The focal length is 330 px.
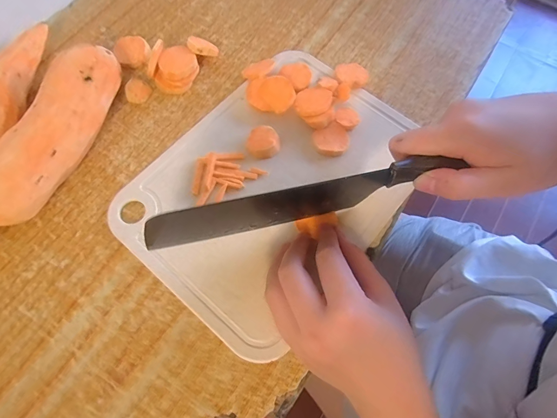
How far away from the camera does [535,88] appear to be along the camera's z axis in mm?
998

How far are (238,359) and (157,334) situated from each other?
5.9 cm

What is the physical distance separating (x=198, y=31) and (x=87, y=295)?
0.26 meters

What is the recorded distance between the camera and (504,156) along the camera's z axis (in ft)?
0.63

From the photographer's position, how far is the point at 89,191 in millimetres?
261

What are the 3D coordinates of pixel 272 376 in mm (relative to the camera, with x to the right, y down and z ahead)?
(-4, 113, 221)

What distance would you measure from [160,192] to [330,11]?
0.827 feet

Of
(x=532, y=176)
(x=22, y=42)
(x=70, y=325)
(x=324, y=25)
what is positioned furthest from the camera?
(x=324, y=25)

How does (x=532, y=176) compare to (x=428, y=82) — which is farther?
(x=428, y=82)

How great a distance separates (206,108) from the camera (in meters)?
0.29

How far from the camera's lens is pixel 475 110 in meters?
0.20

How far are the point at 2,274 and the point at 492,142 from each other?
1.112 feet

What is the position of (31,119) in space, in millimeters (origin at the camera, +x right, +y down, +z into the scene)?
(-170, -61, 225)

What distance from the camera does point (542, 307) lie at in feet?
1.06

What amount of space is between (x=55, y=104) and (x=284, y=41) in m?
0.21

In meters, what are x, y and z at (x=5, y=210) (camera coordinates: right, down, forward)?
(-0.186, 0.001, 0.222)

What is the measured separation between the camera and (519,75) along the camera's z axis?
1.01 m

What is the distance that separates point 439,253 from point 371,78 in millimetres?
244

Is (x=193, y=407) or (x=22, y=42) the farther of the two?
(x=22, y=42)

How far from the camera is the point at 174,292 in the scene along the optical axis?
23.6 centimetres

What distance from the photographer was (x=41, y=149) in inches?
8.99

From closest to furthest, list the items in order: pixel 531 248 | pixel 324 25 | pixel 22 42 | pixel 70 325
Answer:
pixel 70 325
pixel 22 42
pixel 324 25
pixel 531 248

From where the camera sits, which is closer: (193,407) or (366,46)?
(193,407)
